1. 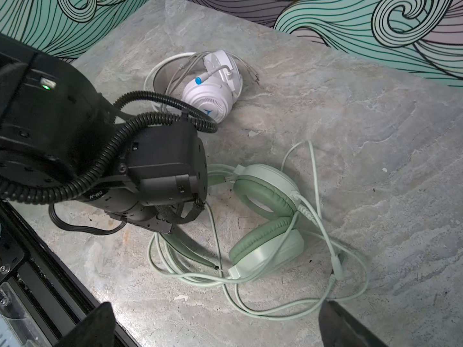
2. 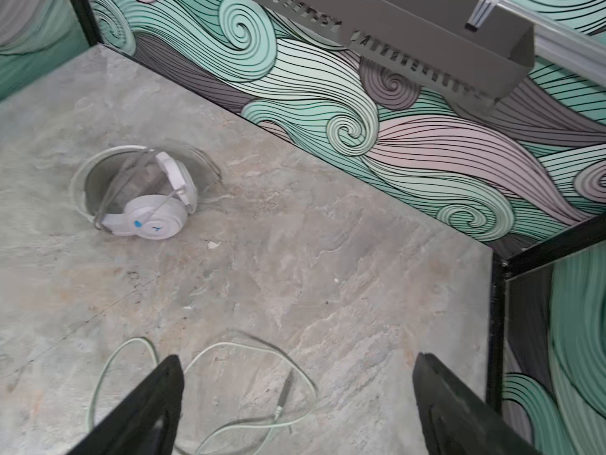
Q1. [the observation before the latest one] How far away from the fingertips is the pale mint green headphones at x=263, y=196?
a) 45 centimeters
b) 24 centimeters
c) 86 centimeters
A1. b

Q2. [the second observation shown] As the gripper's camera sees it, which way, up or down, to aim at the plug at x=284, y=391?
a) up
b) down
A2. b

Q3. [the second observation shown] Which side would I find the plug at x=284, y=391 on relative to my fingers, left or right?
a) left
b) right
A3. a

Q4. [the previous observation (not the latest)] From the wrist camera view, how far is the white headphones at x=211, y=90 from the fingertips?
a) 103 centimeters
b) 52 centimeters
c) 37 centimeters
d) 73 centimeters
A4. c

